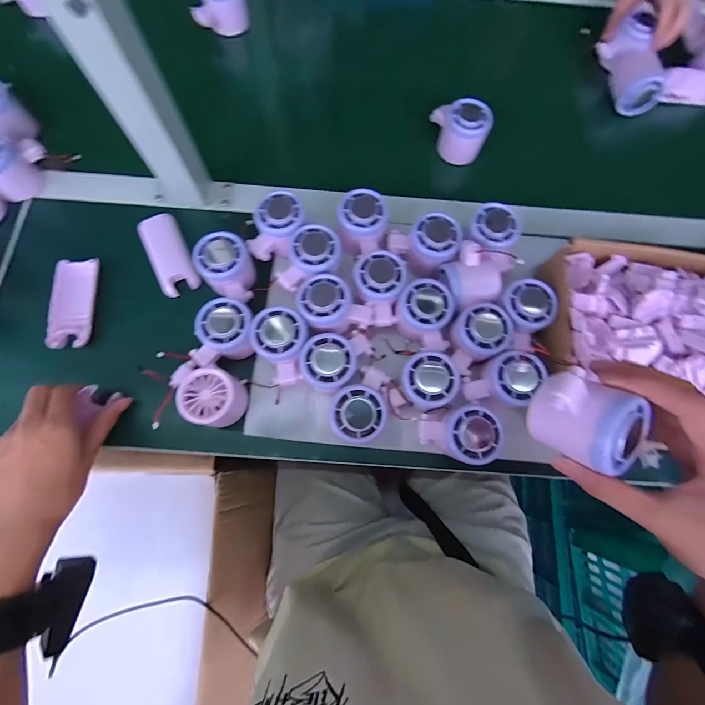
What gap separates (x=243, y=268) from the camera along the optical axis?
15.30 inches

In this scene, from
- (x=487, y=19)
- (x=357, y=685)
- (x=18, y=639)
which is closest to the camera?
(x=357, y=685)

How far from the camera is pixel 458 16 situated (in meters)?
0.647

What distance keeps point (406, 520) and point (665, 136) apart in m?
0.753

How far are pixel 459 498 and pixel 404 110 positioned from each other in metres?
0.790

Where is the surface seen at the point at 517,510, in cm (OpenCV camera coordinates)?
(24.8, 23.8, 53.5)

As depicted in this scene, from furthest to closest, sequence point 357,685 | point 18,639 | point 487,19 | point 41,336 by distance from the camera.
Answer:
point 487,19 > point 41,336 > point 18,639 > point 357,685

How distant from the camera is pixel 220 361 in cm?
38.5

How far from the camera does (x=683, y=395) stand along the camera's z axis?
8.37 inches

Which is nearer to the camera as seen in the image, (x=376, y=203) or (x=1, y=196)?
(x=376, y=203)

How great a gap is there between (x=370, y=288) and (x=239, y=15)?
1.602 feet

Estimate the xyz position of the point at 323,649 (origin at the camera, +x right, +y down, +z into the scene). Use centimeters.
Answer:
(-2.2, 22.6, 26.9)

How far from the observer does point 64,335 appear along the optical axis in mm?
394

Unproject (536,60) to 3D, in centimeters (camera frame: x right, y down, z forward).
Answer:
(31.9, -50.6, 61.6)

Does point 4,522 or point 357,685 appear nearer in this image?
point 357,685

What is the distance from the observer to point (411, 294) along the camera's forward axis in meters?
0.366

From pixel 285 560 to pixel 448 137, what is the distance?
61.8cm

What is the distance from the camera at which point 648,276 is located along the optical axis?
0.369m

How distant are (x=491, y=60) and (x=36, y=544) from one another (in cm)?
94.5

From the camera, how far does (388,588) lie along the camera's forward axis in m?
0.341

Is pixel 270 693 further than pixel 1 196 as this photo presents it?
No

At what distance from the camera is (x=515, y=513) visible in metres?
0.531

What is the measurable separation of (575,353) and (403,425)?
0.602 feet
